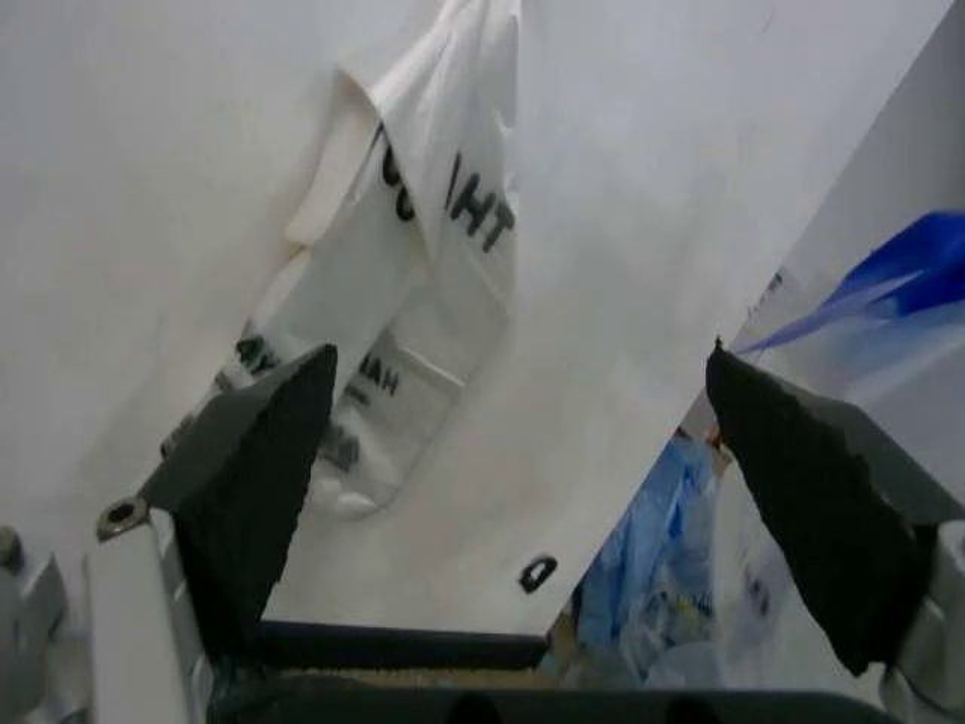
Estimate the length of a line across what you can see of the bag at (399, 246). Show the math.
Real span ~ 18.6 cm
Opposite edges: (300, 207), (513, 291)
Span in pixels = sqrt((513 - 300)**2 + (291 - 207)**2) = 229 px
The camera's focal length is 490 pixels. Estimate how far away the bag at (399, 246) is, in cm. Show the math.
Distance = focal length * real span / span in pixels = 490 * 18.6 / 229 = 39.8 cm
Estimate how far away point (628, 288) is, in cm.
53.8
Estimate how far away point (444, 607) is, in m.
0.632
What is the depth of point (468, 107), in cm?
35.9
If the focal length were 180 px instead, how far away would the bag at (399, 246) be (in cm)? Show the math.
Distance = focal length * real span / span in pixels = 180 * 18.6 / 229 = 14.6 cm
